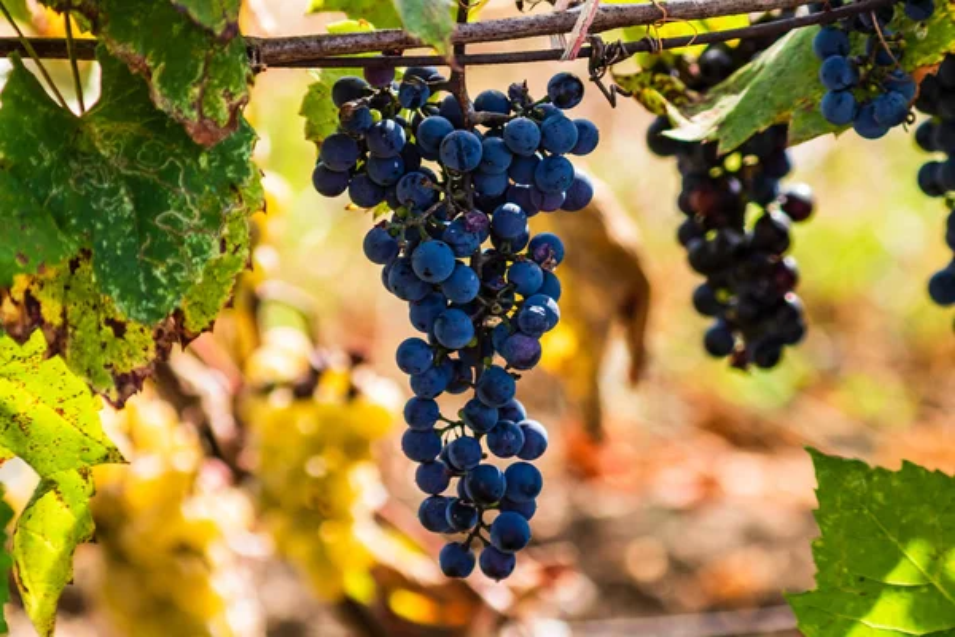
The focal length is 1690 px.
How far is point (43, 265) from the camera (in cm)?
52.6
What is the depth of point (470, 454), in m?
0.58
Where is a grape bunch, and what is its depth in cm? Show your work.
Location: (467, 279)
Endpoints: (443, 78), (491, 575)
Size in pixels = sqrt((491 - 443)^2 + (575 - 78)^2) = 499 px
Actual size: about 17.0 cm
Distance = focal length * actual size / size in pixels = 1690 * 17.0 / 499 = 57.6 cm
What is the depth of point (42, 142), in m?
0.55
